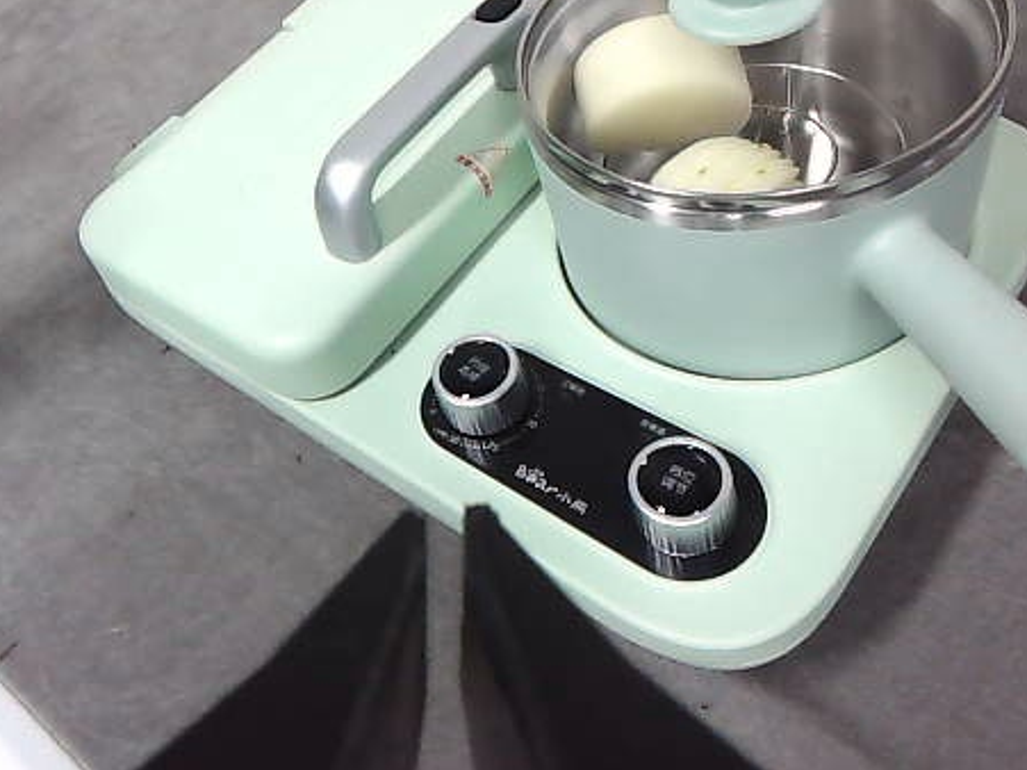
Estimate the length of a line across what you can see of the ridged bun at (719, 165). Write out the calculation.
Physical span ≈ 4.3 cm
Opposite edges: (663, 165), (795, 165)
Span in the image = 795 − 663 = 132 px
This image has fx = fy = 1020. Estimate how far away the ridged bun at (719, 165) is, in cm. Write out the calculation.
Distance from the camera = focal length × physical span / span in the image = 1020 × 4.3 / 132 = 33.2 cm
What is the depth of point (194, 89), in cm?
66.2
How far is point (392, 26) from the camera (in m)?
0.492
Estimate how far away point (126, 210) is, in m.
0.458
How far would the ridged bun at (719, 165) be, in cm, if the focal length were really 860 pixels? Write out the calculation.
Distance from the camera = focal length × physical span / span in the image = 860 × 4.3 / 132 = 28.0 cm
